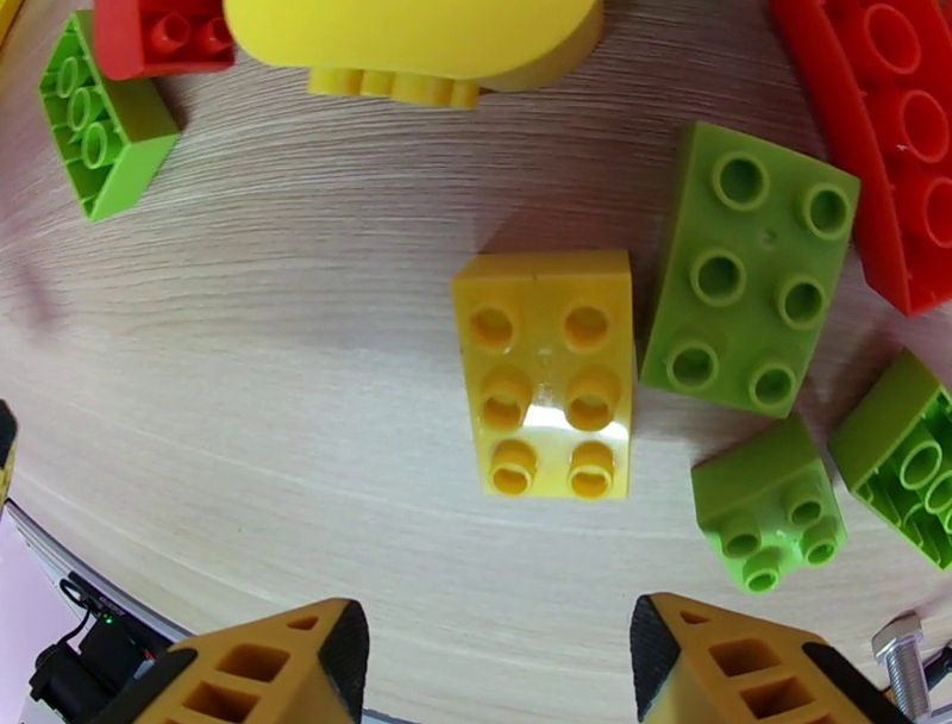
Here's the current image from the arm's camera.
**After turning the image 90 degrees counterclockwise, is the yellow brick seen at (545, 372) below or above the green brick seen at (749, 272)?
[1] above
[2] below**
[2] below

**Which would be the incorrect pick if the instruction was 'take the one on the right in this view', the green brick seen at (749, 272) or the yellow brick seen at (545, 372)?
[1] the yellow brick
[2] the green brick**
[1] the yellow brick

